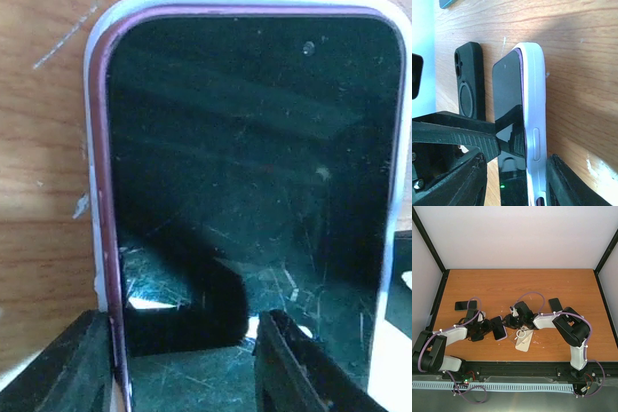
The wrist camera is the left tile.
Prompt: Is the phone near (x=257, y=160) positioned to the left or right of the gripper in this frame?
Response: Right

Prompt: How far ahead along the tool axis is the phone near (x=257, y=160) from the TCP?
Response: 1.4 centimeters

